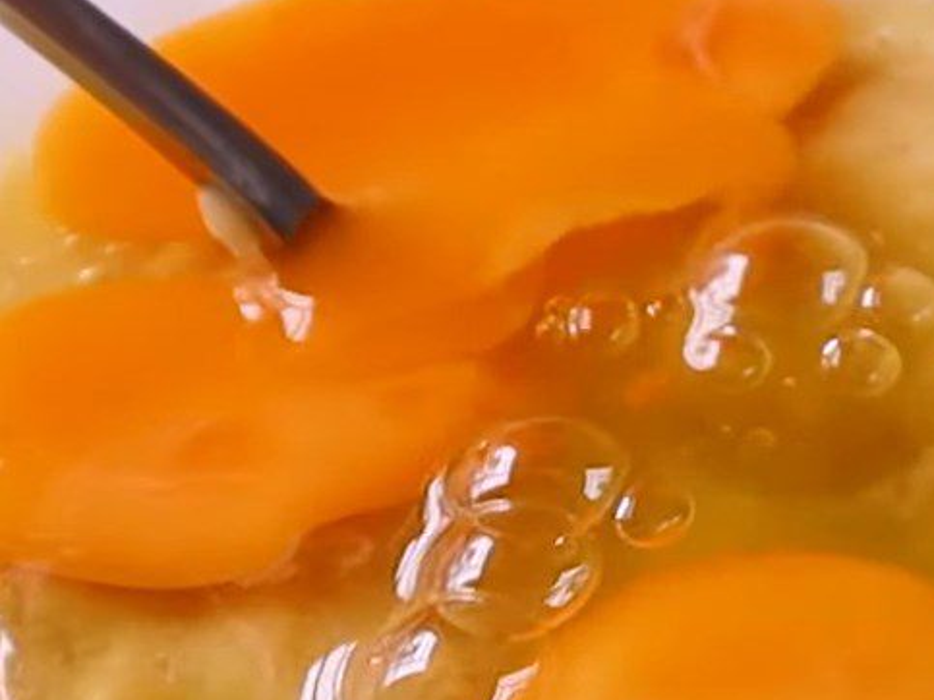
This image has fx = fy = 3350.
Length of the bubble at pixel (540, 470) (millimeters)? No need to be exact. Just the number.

13

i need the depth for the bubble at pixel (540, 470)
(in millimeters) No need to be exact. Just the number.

242

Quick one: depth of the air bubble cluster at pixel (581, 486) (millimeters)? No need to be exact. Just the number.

242

